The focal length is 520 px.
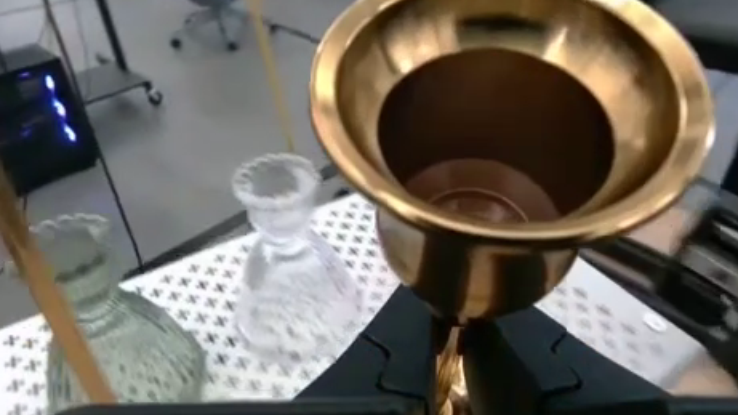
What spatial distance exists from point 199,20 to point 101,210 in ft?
6.466

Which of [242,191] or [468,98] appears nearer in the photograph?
[468,98]

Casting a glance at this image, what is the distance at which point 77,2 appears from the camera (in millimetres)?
3534

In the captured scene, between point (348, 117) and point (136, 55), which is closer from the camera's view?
point (348, 117)

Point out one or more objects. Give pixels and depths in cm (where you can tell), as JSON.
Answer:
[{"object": "clear glass holder", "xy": [282, 269]}, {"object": "shiny brass candle holder", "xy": [511, 143], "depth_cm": 8.4}, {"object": "grey-green glass holder", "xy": [100, 322]}, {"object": "white perforated rack", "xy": [354, 249], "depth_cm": 32.9}]

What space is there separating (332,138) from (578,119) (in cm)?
4.0

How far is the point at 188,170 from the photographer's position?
7.264 ft

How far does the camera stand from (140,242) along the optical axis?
1.848 meters

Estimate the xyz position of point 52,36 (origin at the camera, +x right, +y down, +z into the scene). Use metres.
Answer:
(-1.847, -1.000, 3.058)

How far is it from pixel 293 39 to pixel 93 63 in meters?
1.200

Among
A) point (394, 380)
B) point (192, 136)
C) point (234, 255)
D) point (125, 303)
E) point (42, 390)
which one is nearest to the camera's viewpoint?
point (394, 380)

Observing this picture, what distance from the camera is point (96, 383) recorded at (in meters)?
0.143

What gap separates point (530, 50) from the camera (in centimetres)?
7.7

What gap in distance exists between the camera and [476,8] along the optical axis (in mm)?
75

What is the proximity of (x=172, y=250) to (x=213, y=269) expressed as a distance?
160.5cm

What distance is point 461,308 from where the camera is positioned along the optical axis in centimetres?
7.1

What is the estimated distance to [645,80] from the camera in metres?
0.066

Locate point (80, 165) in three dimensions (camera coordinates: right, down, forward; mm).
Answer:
(-1221, -177, 2238)
